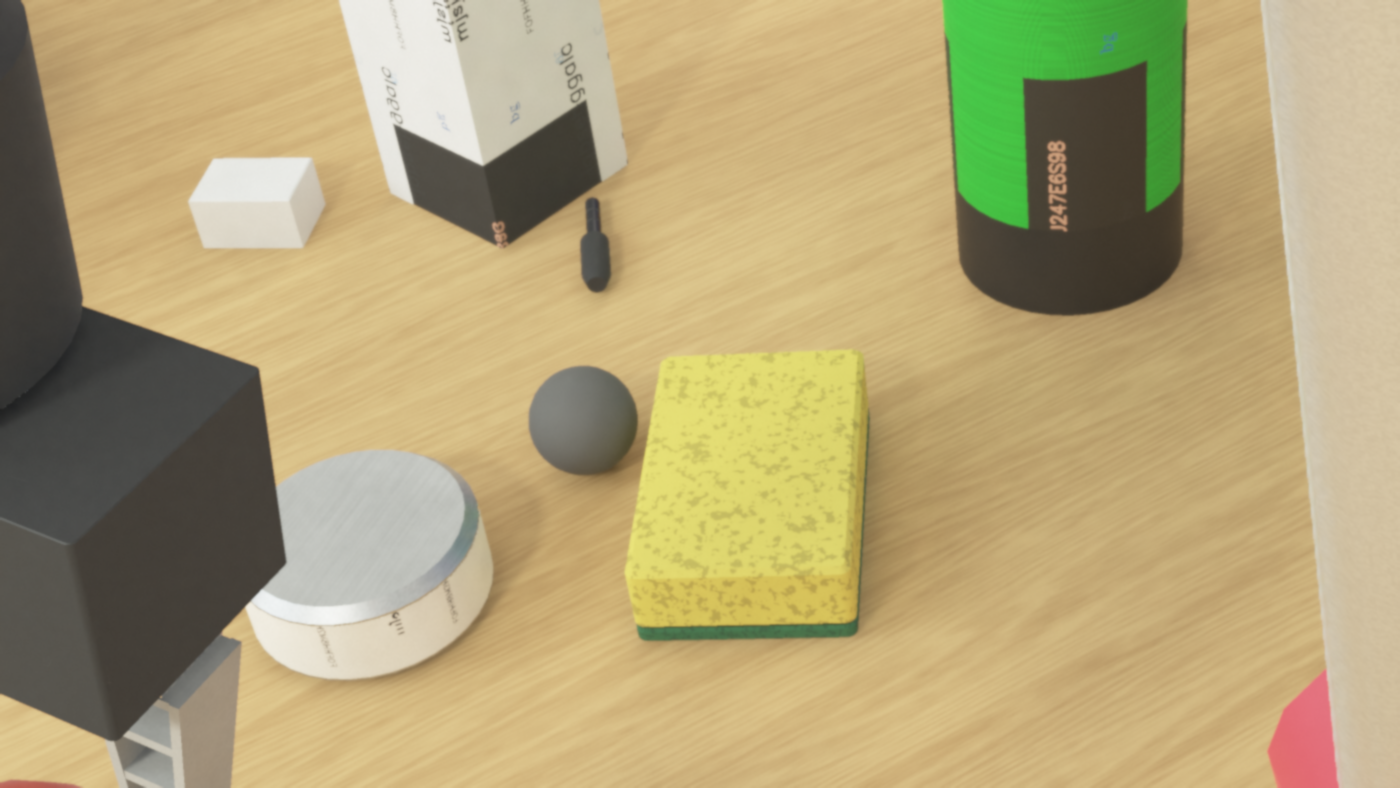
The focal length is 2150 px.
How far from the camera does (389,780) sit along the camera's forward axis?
68.6cm

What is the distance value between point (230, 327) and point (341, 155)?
12.5 cm

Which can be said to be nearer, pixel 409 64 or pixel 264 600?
pixel 264 600

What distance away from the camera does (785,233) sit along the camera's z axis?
2.907 ft

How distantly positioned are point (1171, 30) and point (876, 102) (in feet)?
0.698

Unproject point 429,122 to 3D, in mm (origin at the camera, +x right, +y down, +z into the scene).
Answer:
(-112, -112, 887)

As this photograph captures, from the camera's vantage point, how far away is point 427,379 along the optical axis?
842mm

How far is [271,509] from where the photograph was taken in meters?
0.343

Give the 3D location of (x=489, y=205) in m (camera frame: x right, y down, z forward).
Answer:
(-0.087, -0.078, 0.889)

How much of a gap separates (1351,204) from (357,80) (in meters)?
0.755

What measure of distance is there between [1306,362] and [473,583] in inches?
16.07

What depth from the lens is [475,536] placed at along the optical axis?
72.4 cm

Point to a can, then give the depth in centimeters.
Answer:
[373, 566], 71.2 centimeters

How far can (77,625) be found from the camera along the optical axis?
12.10 inches

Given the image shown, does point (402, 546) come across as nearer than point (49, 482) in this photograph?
No

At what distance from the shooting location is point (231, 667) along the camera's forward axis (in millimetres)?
348

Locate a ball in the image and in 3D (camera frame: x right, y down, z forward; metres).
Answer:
[583,420], at (-0.041, 0.009, 0.759)

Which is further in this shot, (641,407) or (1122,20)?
(641,407)

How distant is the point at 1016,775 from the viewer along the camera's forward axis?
2.149 feet
